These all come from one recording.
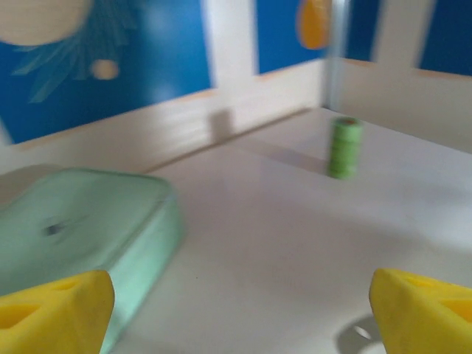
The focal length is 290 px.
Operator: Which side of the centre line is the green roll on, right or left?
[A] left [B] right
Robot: B
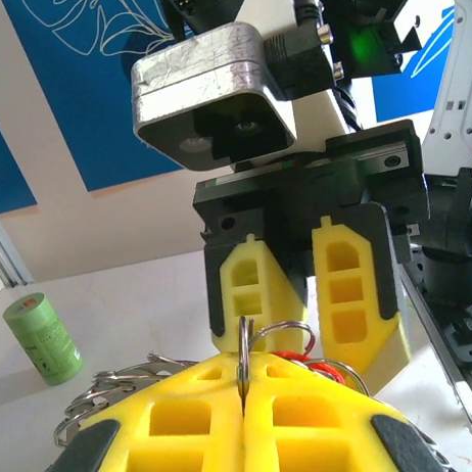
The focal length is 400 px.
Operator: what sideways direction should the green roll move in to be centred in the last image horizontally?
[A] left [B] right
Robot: B
